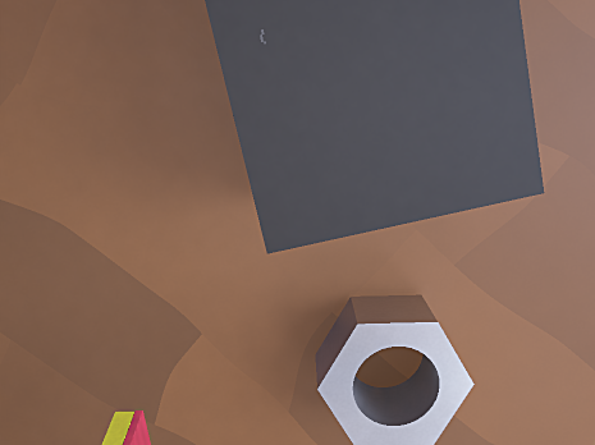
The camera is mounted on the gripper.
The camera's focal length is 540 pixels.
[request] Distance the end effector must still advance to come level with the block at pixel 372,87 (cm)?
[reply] 1.2 cm
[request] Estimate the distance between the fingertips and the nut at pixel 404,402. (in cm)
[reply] 3.5 cm
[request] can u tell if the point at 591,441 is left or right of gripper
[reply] Right
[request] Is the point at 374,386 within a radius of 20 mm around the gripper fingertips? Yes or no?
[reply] No
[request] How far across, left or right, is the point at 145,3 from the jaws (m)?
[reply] Left by 0.050 m
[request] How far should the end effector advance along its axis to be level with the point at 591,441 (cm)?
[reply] 3.0 cm
